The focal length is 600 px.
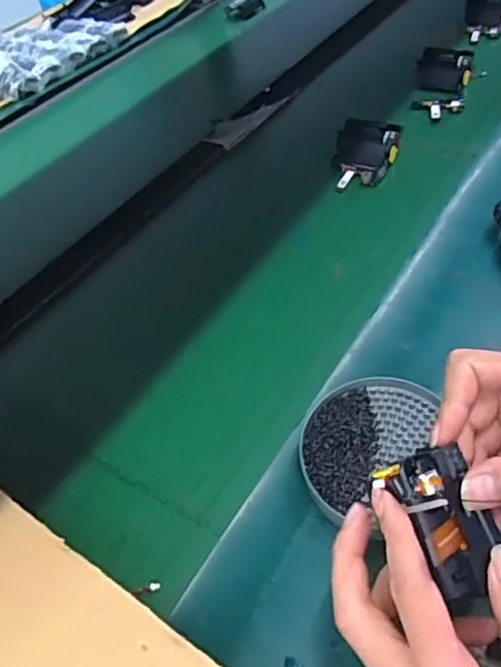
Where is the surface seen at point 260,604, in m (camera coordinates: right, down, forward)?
(0.008, 0.167, 0.392)

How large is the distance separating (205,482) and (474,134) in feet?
1.713

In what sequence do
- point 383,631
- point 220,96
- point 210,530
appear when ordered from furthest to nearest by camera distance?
point 220,96 → point 210,530 → point 383,631

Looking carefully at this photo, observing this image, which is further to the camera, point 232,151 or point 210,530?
point 232,151

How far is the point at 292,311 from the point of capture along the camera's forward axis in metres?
0.572

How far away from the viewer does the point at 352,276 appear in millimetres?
573

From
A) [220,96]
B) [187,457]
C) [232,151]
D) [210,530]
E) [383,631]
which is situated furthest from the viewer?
[220,96]

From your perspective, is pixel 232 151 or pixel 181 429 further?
pixel 232 151

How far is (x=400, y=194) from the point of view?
648 millimetres

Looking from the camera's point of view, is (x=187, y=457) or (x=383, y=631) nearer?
(x=383, y=631)

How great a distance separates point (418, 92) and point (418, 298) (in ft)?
1.252

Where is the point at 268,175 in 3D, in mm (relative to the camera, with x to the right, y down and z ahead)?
(24, -212, 793)

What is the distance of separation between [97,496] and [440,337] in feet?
0.971

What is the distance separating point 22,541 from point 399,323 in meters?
0.317

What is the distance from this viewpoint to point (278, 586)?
0.397 metres

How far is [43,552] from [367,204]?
1.476ft

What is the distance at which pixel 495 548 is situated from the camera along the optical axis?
0.292m

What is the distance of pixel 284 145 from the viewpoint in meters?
0.812

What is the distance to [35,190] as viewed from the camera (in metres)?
0.769

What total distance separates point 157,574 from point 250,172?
20.44 inches

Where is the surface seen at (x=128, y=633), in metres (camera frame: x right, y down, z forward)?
(-0.064, 0.159, 0.345)

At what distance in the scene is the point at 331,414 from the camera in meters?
0.447

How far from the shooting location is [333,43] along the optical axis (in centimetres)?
95.7
